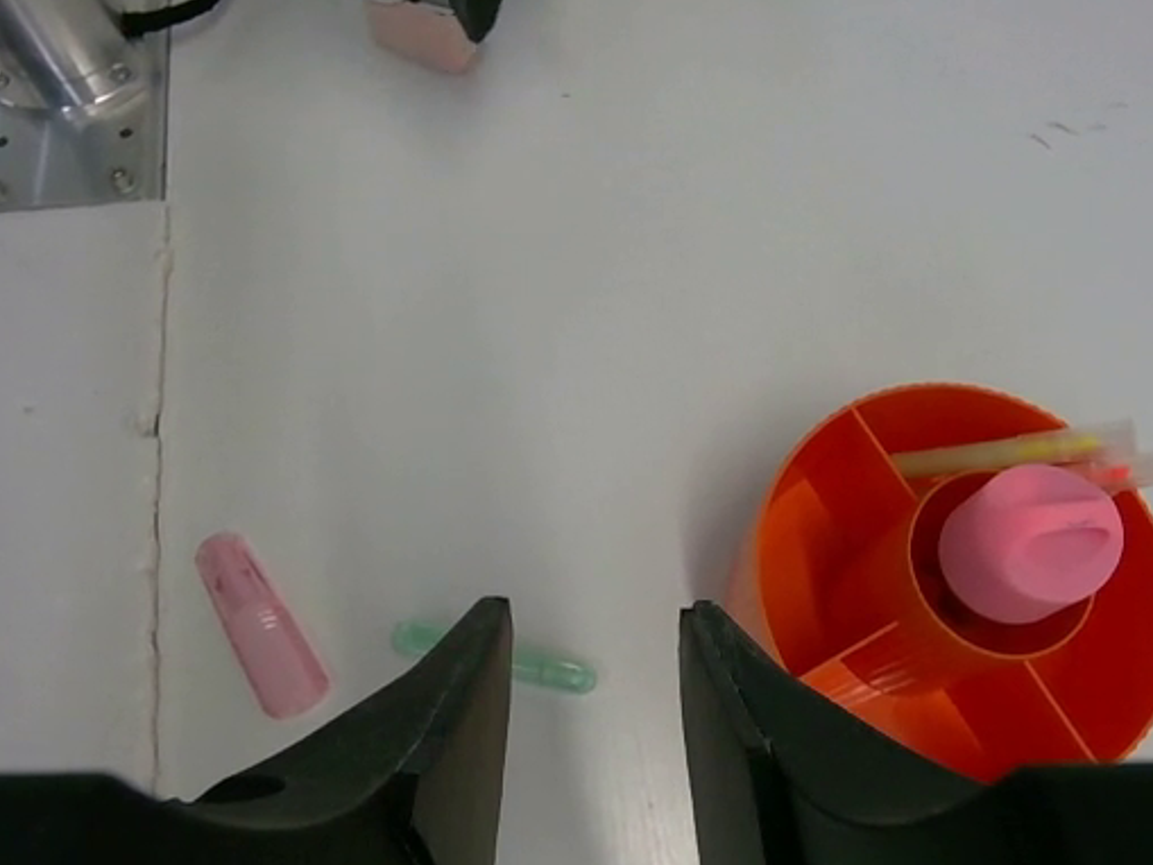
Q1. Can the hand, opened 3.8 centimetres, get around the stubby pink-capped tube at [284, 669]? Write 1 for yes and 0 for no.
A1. 1

